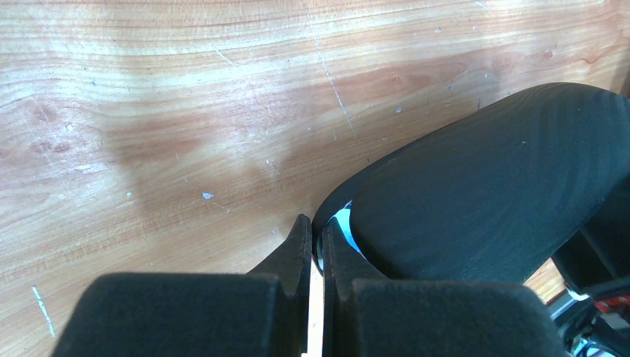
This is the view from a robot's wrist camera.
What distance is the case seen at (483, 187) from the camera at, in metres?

0.109

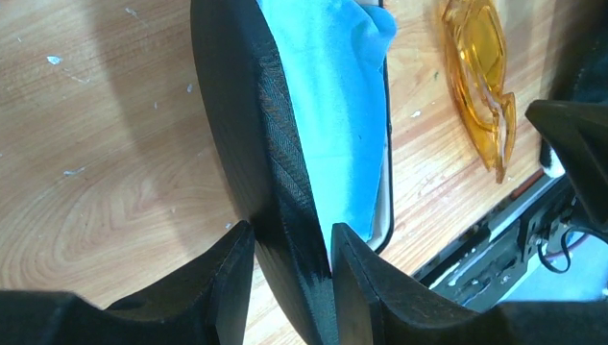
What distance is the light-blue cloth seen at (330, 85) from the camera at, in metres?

0.187

